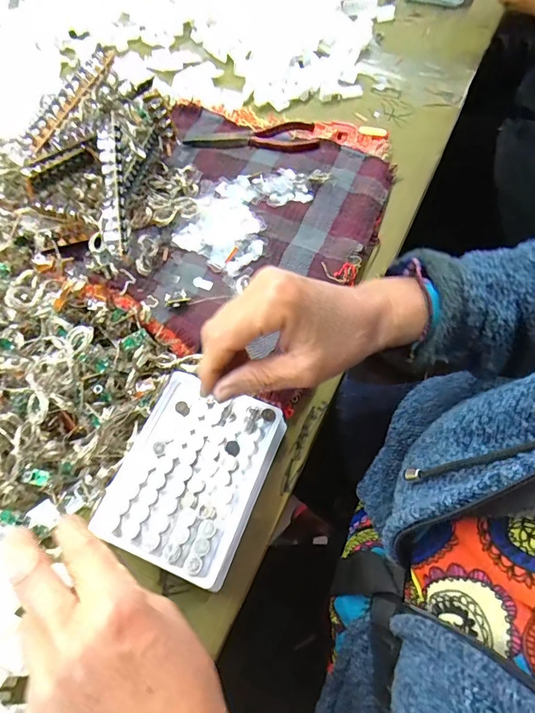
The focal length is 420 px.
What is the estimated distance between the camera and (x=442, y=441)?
27.0cm

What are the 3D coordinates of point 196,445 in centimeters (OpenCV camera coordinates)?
(-5.2, 6.5, 31.1)

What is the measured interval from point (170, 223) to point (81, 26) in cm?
48.2

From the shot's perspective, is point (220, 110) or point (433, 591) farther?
point (220, 110)

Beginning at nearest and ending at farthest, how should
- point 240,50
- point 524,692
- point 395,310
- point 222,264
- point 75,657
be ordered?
point 524,692, point 75,657, point 395,310, point 222,264, point 240,50

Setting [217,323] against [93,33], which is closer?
[217,323]

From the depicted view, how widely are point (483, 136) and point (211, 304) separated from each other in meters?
0.625

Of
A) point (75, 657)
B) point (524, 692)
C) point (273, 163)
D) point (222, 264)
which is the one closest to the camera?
point (524, 692)

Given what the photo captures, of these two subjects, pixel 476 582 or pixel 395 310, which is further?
pixel 395 310

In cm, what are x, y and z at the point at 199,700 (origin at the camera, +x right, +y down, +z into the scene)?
(-3.3, 16.5, 20.3)

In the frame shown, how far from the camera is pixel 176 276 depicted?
0.410 m

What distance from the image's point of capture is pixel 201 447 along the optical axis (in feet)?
1.018

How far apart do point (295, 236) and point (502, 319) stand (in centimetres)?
21.5

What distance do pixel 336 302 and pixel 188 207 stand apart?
25.3 cm

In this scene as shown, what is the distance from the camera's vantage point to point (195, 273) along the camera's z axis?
411 millimetres

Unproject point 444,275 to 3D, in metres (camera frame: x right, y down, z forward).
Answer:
(0.118, -0.054, 0.283)

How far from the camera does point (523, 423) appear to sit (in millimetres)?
217

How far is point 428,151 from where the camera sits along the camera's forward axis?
532 millimetres

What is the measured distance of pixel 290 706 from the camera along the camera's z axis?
429mm

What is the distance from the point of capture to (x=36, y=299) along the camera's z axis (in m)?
0.335

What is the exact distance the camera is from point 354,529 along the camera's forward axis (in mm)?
400

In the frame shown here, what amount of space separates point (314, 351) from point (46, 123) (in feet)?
1.030

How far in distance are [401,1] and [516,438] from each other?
0.852m
